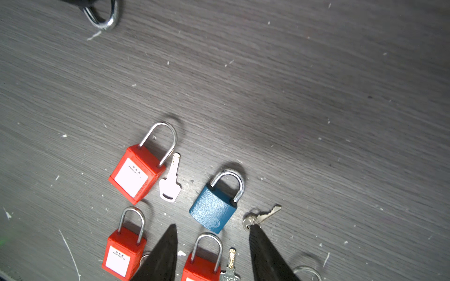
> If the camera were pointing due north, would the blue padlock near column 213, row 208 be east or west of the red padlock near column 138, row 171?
East.
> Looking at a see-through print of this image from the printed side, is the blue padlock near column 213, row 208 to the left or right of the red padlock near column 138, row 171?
Right.
